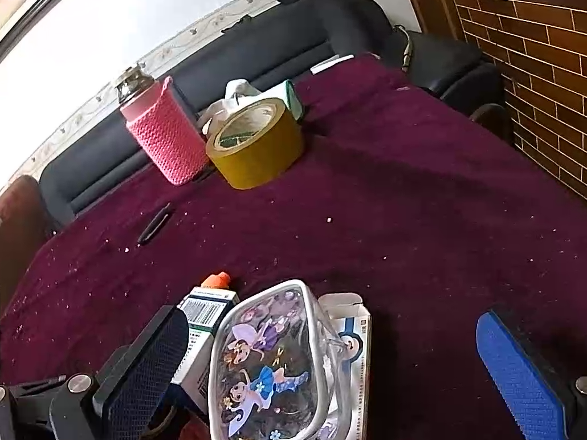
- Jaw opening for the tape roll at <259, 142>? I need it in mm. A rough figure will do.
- 98 mm
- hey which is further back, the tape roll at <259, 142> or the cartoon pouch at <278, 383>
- the tape roll
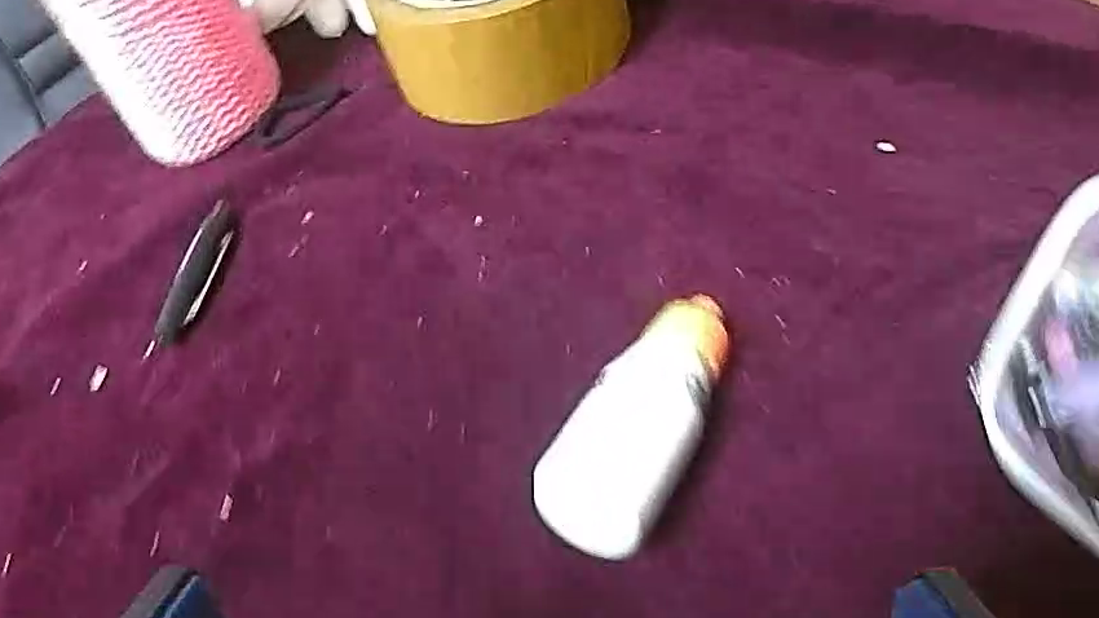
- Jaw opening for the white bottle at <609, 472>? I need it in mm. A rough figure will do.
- 28 mm
